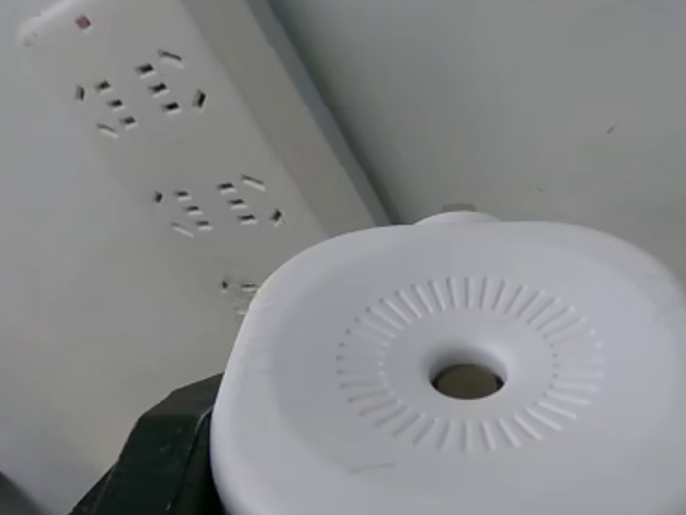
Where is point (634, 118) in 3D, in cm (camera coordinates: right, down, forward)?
(7.1, -3.3, 17.2)

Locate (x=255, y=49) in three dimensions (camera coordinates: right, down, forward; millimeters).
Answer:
(-24, -57, 207)

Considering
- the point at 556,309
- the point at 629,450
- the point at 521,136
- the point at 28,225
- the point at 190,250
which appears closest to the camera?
the point at 629,450

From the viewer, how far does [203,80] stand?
201mm

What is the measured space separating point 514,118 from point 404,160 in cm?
4.1

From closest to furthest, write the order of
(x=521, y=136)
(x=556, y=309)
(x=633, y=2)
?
(x=556, y=309) < (x=633, y=2) < (x=521, y=136)

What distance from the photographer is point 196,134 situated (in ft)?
0.707

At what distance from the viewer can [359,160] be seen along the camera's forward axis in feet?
0.761

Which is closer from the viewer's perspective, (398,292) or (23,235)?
(398,292)

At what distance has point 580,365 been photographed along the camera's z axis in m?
0.077

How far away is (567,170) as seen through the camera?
19.1cm

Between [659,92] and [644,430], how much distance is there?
0.121m

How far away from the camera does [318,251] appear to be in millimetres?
99

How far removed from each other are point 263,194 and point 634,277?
0.146 meters

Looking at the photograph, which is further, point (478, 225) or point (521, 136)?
point (521, 136)

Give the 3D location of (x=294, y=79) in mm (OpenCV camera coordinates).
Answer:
(-14, -51, 216)

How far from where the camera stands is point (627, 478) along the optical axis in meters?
0.063

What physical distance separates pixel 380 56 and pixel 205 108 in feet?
0.165

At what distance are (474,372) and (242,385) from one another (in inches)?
1.09

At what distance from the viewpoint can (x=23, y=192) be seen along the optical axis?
35.6cm

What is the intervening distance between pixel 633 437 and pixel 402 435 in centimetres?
2.2

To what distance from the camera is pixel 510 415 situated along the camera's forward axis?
0.073 m

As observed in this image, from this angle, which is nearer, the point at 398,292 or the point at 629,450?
the point at 629,450
